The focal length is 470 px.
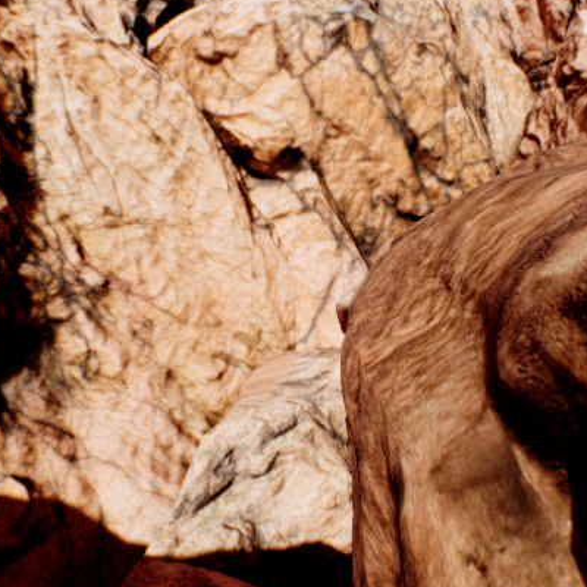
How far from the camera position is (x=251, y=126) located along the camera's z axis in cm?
2507

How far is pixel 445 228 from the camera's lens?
276 inches

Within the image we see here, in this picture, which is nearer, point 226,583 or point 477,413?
point 477,413

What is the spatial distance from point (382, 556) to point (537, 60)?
139 feet

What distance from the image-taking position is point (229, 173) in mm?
25064

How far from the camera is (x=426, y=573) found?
14.6 ft

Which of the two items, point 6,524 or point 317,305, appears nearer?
point 6,524

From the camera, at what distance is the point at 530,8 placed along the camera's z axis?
35.2 metres

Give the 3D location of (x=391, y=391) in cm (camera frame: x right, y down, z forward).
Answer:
(129, 124, 609)

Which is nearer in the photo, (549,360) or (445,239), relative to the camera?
(549,360)

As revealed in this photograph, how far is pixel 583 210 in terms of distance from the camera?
4.67 metres

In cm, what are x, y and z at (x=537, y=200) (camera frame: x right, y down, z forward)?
(318, -121, 565)

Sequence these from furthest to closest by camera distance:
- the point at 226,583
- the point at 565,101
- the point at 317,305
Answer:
the point at 565,101
the point at 317,305
the point at 226,583

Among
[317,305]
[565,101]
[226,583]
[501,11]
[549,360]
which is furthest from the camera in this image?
[501,11]

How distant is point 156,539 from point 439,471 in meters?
12.8

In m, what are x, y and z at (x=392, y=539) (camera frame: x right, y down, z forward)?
(1.30, 3.10, 6.21)

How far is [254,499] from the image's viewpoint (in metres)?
17.0

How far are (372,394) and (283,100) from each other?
22292 mm

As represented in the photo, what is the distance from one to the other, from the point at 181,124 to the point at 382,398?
21.2m

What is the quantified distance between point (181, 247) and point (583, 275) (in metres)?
20.4

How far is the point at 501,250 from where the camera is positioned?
543cm

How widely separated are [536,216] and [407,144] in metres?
24.4

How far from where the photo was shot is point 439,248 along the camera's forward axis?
688cm
